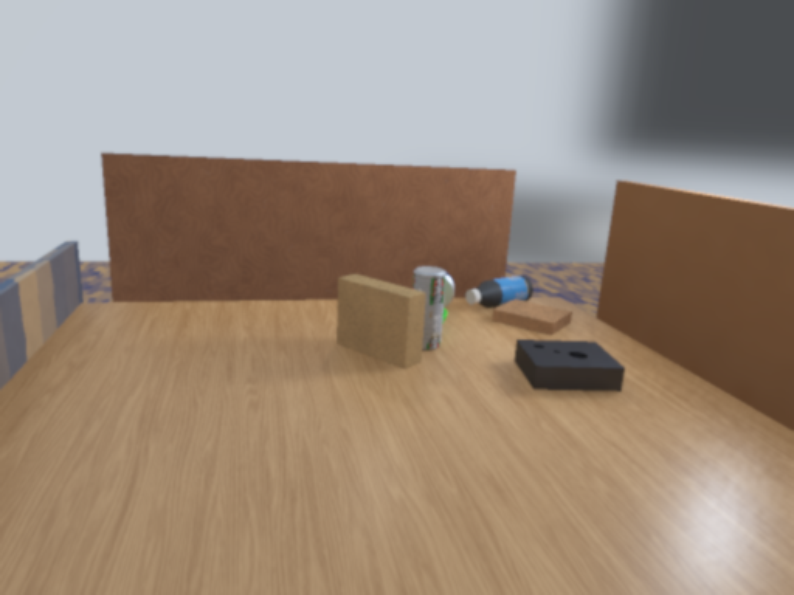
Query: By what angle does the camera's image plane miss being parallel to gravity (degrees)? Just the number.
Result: 16
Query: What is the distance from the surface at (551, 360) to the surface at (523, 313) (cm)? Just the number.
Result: 27.5
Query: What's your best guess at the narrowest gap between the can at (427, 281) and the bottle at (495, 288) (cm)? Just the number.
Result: 21.4
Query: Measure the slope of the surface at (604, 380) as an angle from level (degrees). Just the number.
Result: 90
